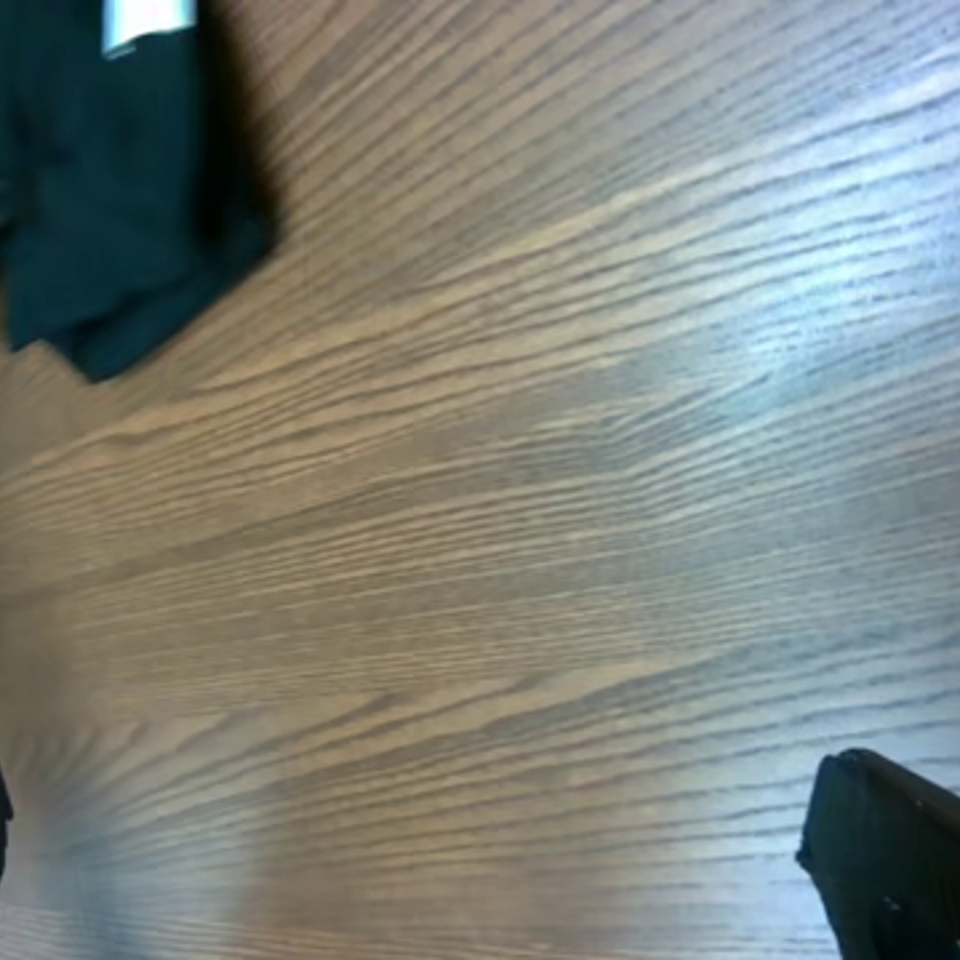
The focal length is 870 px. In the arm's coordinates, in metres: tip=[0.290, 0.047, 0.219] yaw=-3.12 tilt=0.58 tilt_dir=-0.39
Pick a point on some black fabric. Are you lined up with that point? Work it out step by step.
Black fabric: at (108, 134)
Where the gripper would land: (763, 459)
Error right in the image ≈ -0.286 m
Error up in the image ≈ 0.125 m
Image right, in the arm's axes = (cos(yaw), sin(yaw)) = (cos(-3.12), sin(-3.12)) = (-1.000, -0.022)
Image up, in the arm's axes = (-sin(yaw), cos(yaw)) = (0.022, -1.000)
Move = error right * image right + error up * image up = -0.286 * (-1.000, -0.022) + 0.125 * (0.022, -1.000) = (0.289, -0.119) m
Goal = tip + move = (0.290, 0.047) + (0.289, -0.119) = (0.579, -0.072) m
Distance to move = sqrt(0.289^2 + (-0.119)^2) = 0.313 m
Lined up (within 0.02 m)? 0.313 >= 0.02, so no
